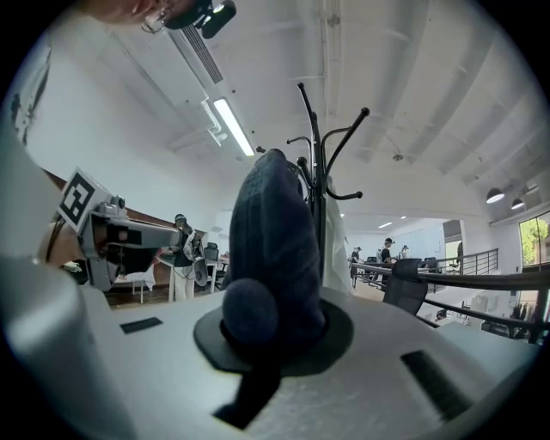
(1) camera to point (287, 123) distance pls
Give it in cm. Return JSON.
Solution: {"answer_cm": 214}
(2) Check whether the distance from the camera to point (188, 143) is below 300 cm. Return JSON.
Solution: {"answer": true}
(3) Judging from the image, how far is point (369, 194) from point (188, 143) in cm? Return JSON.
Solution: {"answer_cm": 406}
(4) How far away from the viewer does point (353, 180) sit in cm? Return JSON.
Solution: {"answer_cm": 294}
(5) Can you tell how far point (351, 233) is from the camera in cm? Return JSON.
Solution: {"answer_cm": 501}
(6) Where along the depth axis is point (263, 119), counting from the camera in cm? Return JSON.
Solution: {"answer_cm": 206}
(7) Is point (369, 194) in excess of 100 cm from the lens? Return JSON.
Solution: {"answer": true}
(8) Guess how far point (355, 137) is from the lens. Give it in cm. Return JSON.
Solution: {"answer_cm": 221}
